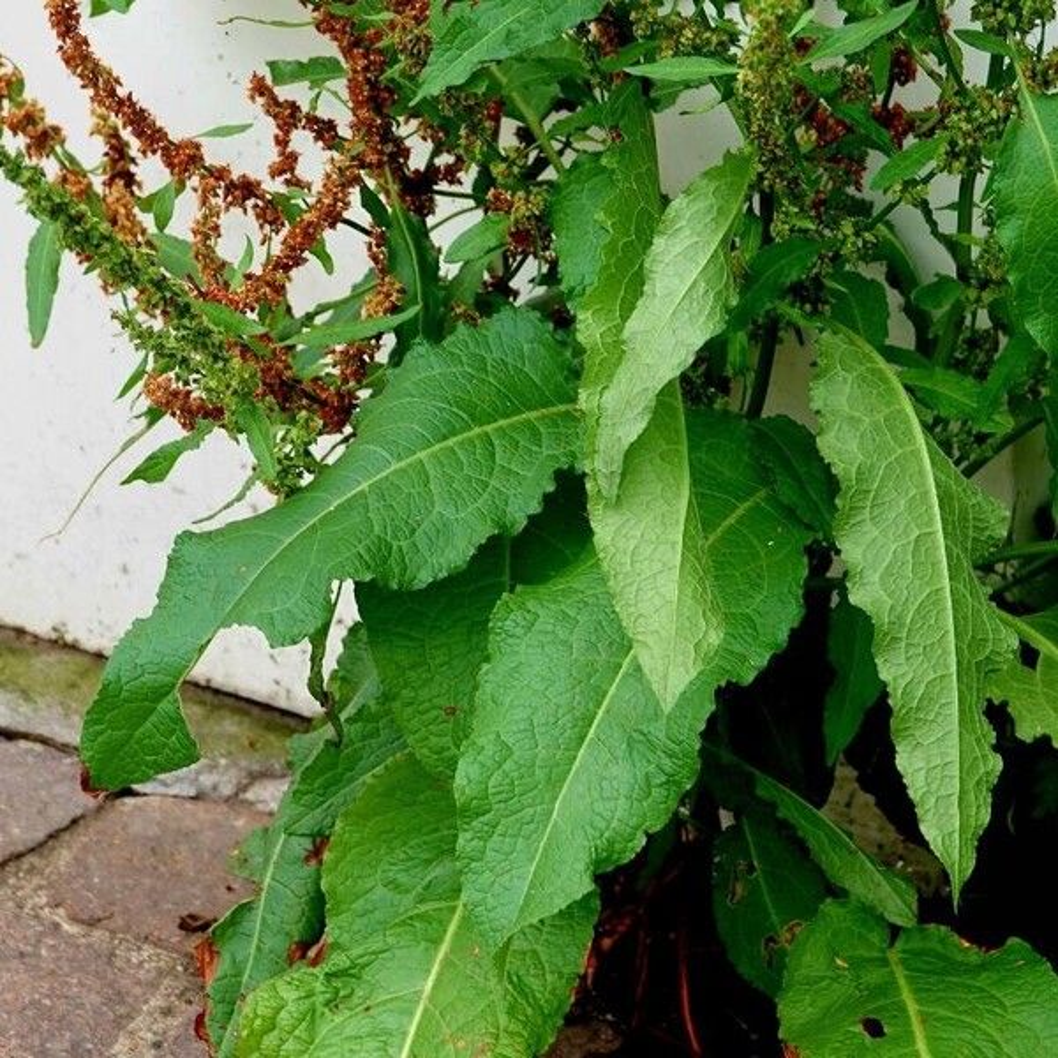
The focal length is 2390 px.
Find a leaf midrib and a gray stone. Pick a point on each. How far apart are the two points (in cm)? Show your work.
Leaf midrib: pixel (946, 591), depth ≈ 104.0 cm
Gray stone: pixel (150, 868), depth ≈ 150.1 cm
Gap in the image plane ≈ 45.9 cm
Depth gap = 150.1 - 104.0 = 46.1 cm
Distance = √(gap in the image plane² + depth gap²) = √(45.9² + 46.1²) = 65.1 cm
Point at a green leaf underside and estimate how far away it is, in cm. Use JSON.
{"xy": [917, 588], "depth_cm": 103.9}
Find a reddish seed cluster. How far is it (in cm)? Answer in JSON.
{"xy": [178, 401], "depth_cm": 118.1}
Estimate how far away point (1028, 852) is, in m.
1.343
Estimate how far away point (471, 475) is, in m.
1.118
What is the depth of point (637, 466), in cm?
103.9
